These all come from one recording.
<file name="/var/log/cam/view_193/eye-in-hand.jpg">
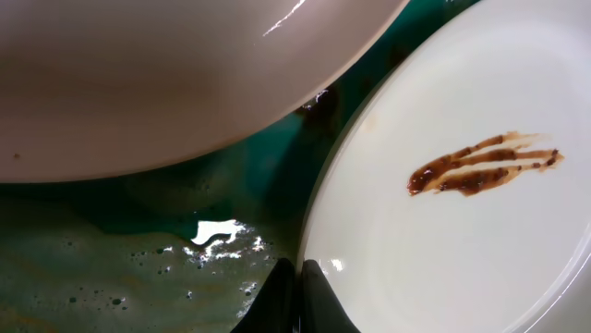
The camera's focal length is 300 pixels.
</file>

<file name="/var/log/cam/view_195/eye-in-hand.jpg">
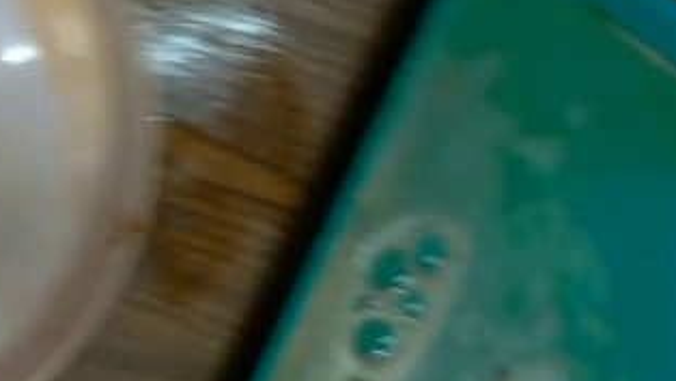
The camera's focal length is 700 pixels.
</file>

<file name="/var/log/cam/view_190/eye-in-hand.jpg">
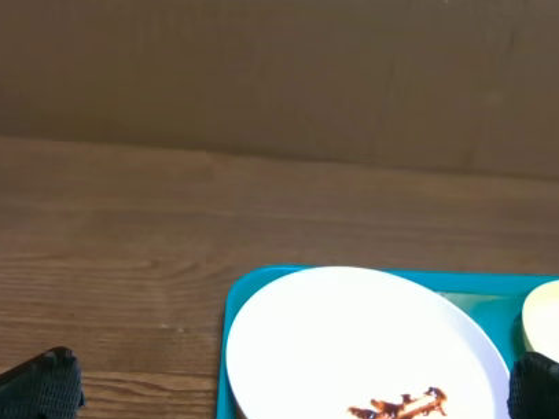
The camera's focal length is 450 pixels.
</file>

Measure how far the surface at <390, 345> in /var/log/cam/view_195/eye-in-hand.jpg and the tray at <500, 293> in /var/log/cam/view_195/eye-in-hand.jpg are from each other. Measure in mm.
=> around 48 mm
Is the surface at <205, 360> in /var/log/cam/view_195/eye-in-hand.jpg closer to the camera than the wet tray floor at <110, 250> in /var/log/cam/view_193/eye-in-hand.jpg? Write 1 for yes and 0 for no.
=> 0
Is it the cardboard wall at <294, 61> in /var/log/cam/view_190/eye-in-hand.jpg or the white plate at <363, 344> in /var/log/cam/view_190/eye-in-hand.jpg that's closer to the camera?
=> the white plate
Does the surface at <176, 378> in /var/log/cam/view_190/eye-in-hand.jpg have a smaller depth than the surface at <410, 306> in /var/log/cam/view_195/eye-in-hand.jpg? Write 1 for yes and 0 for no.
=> 0
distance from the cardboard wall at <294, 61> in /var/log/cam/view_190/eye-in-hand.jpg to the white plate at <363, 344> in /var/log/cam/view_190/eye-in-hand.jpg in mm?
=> around 372 mm
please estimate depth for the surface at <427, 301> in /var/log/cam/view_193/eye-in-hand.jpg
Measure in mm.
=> around 134 mm
